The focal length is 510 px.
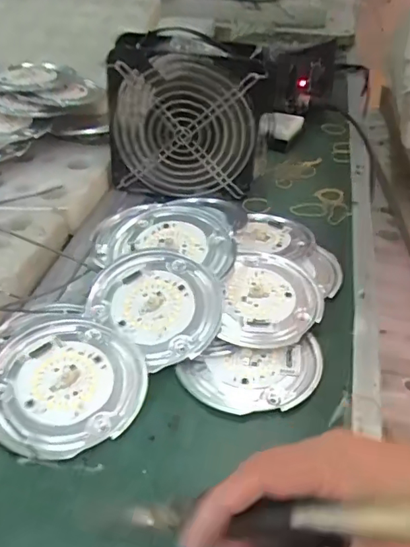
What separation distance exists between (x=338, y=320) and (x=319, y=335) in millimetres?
28

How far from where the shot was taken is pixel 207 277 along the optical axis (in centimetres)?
41.2

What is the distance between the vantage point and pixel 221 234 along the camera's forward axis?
453 millimetres

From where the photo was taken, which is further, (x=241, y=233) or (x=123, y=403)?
(x=241, y=233)

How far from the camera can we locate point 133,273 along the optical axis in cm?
41.3

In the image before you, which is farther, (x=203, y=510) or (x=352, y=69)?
(x=352, y=69)

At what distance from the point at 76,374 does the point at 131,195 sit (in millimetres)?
260

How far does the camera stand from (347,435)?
0.26 m

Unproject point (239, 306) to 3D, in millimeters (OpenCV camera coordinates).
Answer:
(27, 26, 405)

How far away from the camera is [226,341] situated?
1.259ft

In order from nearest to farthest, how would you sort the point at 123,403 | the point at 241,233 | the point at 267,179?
the point at 123,403, the point at 241,233, the point at 267,179

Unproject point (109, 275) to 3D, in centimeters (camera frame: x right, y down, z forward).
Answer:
(-7.7, 0.1, 41.6)

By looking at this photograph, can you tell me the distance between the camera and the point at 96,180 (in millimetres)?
541

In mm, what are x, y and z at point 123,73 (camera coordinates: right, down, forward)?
(-77, -188, 489)

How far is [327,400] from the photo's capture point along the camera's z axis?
0.35 meters

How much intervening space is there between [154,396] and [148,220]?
0.17 meters

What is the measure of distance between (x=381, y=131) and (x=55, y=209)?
2.571 feet

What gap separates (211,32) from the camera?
3.665 feet

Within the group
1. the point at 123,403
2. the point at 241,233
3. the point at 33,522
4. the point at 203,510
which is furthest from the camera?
the point at 241,233

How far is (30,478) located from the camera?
0.30 meters

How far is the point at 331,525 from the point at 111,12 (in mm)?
814

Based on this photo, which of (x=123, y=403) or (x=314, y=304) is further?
(x=314, y=304)

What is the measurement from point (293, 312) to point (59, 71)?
0.42m
